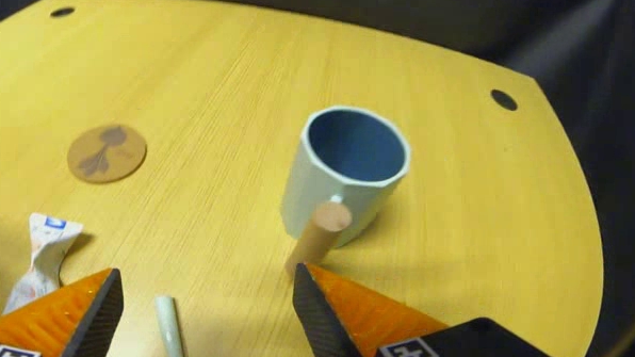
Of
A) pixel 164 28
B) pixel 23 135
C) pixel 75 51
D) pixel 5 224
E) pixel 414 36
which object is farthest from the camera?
pixel 414 36

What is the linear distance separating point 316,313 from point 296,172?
125mm

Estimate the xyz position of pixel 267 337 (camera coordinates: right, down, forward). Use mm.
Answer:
(-24, 124, 211)

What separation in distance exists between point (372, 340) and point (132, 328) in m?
0.172

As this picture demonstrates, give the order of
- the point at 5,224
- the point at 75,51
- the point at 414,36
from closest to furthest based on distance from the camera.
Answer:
the point at 5,224, the point at 75,51, the point at 414,36

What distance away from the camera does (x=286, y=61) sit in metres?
0.439

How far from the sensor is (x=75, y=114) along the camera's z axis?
297 mm

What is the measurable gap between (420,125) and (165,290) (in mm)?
335

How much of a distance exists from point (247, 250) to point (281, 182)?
0.079m

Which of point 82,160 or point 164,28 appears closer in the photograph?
point 82,160

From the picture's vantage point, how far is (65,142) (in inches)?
10.68

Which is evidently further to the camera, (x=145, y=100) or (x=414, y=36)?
(x=414, y=36)

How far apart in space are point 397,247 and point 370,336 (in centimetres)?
18.4

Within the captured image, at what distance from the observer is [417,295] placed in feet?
0.837

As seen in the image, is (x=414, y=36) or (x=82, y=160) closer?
(x=82, y=160)

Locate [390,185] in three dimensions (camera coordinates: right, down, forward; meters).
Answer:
(0.046, 0.006, 0.209)

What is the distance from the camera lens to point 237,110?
353mm

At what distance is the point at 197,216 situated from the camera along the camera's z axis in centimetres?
26.0

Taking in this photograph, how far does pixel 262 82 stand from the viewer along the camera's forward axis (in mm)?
395

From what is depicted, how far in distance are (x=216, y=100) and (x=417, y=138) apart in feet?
0.767

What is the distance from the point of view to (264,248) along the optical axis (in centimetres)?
25.6

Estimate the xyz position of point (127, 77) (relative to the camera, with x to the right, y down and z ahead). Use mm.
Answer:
(-231, -141, 356)

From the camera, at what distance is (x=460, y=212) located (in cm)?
32.1
